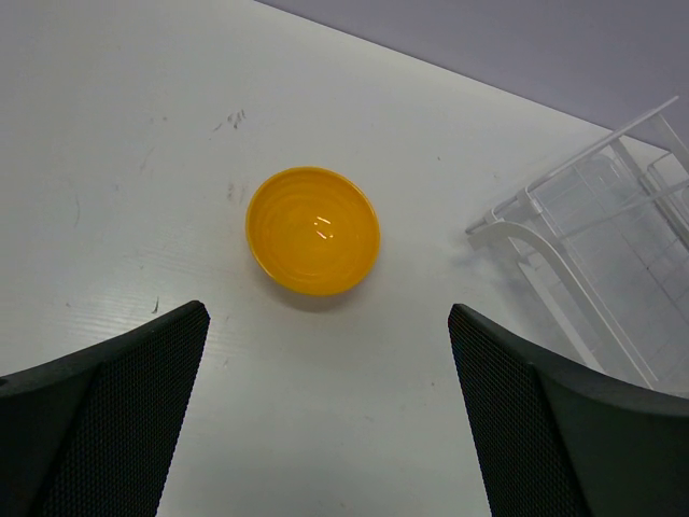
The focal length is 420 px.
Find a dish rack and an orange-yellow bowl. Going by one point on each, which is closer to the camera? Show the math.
Dish rack: pixel (596, 231), depth ≈ 56.1 cm
Orange-yellow bowl: pixel (312, 223), depth ≈ 42.0 cm
Depths: 42.0 < 56.1
Answer: orange-yellow bowl
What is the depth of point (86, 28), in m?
0.434
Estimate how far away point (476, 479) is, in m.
0.416
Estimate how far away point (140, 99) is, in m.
0.429
